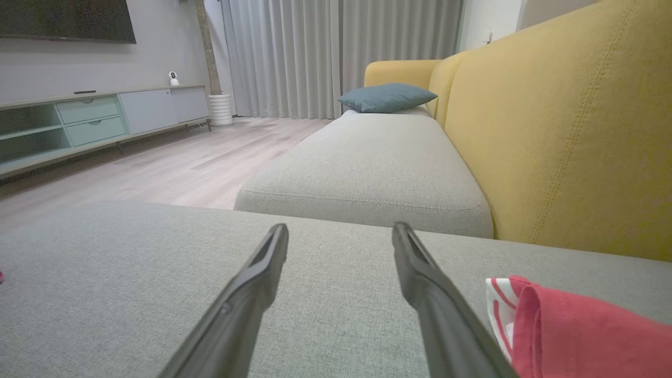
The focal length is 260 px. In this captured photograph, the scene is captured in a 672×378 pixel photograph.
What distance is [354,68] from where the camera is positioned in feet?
11.011

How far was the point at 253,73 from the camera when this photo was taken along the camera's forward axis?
3.660 meters

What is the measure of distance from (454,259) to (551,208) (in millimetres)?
242

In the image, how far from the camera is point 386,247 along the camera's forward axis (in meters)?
0.300

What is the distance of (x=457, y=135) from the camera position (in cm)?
97.8

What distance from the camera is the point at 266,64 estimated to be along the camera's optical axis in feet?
11.710

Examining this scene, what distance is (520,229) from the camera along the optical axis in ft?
1.463

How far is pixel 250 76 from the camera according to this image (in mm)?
3696

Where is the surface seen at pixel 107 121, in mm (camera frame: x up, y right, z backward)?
(675, -1728, -1898)

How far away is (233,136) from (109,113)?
1038 mm

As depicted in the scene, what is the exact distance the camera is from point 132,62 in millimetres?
2354

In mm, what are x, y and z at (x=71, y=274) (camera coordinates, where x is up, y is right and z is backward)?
(-68, -276, -259)

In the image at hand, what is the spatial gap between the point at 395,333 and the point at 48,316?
0.957ft

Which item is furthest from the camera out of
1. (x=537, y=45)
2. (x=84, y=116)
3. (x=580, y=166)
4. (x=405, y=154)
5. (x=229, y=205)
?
(x=84, y=116)

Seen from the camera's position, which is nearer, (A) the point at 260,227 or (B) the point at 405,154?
(A) the point at 260,227

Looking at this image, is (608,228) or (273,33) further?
(273,33)

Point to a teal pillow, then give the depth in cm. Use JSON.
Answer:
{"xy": [388, 98], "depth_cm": 148.9}

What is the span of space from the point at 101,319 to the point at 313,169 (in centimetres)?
45.7
